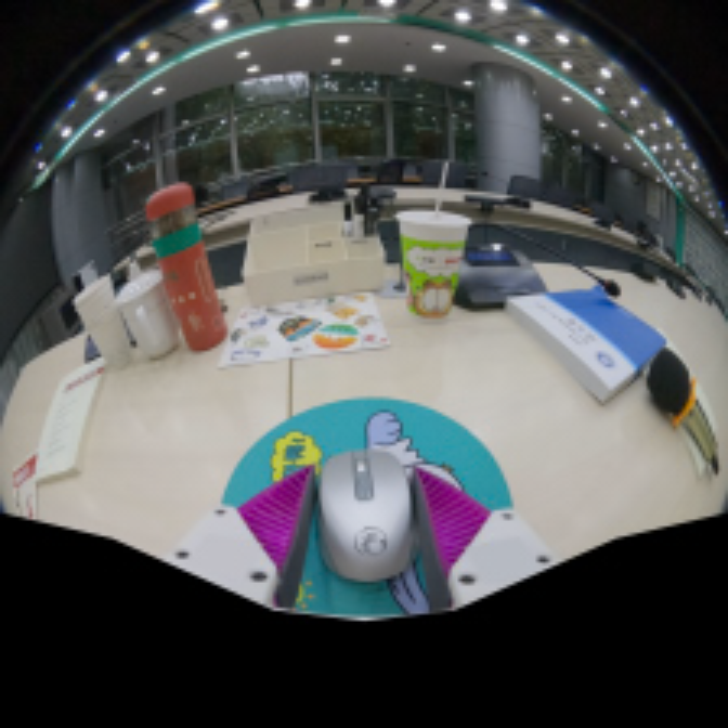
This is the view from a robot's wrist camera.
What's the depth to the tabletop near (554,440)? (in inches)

8.4 in.

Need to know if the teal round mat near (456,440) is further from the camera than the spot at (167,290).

no

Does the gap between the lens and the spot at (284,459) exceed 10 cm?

yes

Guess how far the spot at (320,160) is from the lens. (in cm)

Roughly 399.2 cm from the viewpoint.

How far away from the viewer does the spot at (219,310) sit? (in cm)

Roughly 34.4 cm.

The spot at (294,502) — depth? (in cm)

It's 12.2 cm away.

